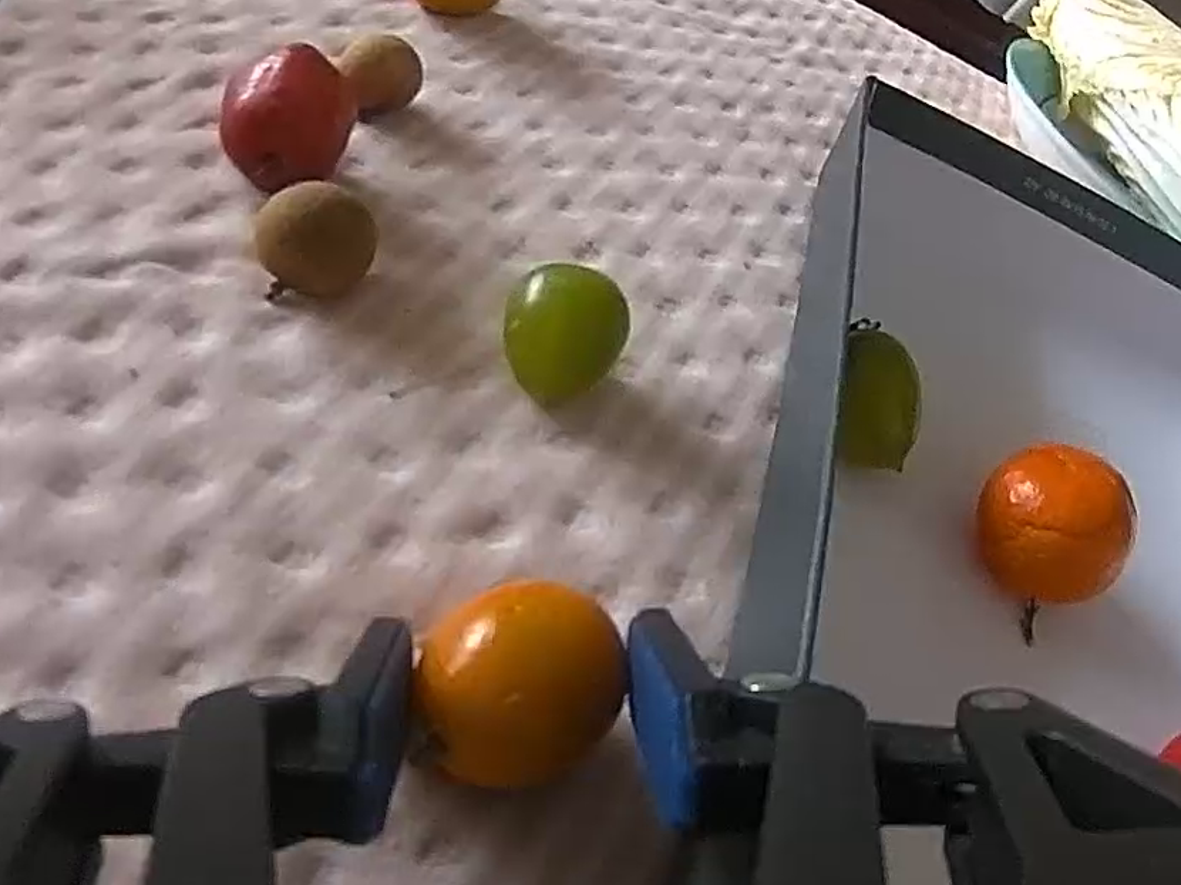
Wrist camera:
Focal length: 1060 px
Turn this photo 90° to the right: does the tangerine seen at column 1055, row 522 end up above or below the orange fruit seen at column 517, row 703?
Below
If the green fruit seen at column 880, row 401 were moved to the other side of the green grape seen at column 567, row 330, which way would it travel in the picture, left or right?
Left
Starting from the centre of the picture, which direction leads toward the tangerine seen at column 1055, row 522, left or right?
Right
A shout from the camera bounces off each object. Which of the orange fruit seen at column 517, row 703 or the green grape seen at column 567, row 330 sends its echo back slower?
The green grape
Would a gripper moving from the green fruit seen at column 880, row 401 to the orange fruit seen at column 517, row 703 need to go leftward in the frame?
Yes
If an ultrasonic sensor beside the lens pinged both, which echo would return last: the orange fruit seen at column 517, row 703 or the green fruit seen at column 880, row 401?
The green fruit
